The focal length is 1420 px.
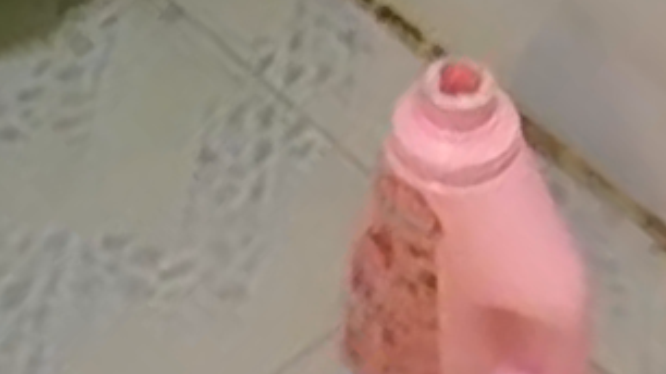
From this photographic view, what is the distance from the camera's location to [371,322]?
69.4cm

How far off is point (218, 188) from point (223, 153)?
0.95 inches

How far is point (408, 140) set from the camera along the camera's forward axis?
23.64 inches

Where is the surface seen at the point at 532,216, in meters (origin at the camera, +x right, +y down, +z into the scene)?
(0.088, 0.013, 0.621)

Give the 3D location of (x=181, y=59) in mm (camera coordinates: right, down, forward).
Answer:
(-93, -78, 876)

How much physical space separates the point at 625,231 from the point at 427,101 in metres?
0.252

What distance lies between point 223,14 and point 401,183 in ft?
1.051

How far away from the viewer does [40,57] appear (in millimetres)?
876

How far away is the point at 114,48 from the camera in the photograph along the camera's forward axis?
875mm

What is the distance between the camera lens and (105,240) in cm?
80.3

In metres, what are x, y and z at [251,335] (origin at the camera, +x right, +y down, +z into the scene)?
(-0.044, 0.080, 0.765)

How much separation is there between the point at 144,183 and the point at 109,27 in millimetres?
120

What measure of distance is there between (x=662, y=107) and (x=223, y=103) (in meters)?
0.267

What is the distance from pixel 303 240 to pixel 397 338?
14.4cm

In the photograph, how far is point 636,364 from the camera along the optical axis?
750 millimetres

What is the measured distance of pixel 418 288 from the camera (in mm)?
644

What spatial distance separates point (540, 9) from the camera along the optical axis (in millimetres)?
784

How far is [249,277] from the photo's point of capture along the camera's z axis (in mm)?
791
